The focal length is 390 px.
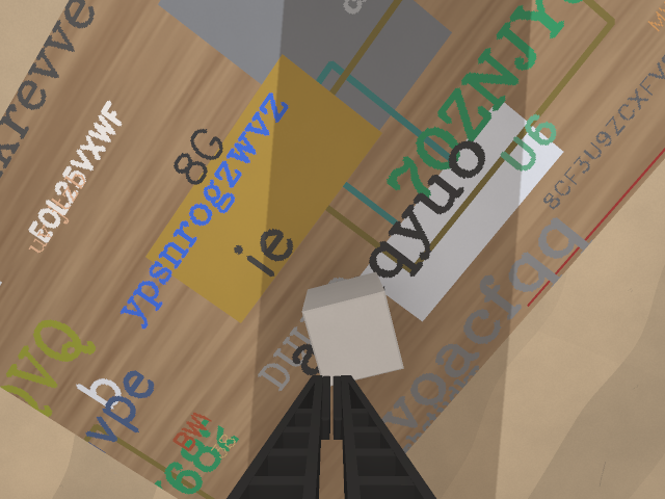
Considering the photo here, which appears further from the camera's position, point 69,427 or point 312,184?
point 69,427

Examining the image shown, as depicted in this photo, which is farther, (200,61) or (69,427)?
(69,427)

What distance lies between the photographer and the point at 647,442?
0.658ft

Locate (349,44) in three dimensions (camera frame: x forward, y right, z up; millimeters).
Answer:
(168, 7, 88)

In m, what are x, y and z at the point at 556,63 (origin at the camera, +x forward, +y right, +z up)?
(0.169, 0.097, 0.080)

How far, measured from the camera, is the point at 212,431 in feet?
0.66

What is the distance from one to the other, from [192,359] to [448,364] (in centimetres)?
12.7

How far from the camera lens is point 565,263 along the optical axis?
184 millimetres

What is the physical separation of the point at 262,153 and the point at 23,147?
10.8cm

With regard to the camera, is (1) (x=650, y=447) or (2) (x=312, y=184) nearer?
(2) (x=312, y=184)

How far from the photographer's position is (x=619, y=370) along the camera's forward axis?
0.635 ft

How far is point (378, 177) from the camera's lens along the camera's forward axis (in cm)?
17.8

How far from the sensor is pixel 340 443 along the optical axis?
0.20 m

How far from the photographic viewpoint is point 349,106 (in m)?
0.17

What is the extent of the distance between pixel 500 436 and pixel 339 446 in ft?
0.27

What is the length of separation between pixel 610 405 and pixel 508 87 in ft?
0.54

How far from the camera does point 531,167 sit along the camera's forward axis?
177 millimetres

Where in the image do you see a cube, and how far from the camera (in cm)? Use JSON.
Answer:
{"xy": [351, 329], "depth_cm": 15.5}
